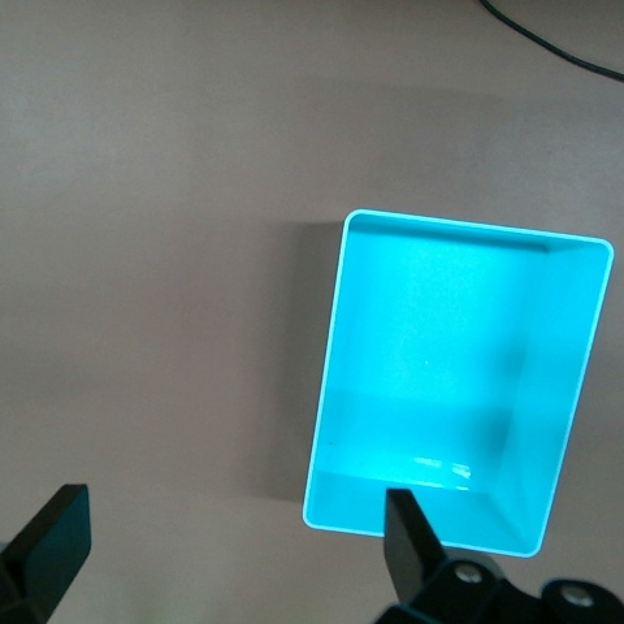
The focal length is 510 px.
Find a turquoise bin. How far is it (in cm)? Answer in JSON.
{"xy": [463, 321], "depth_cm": 53.4}
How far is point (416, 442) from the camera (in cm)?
56.1
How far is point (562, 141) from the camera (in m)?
0.502
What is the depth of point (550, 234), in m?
0.415
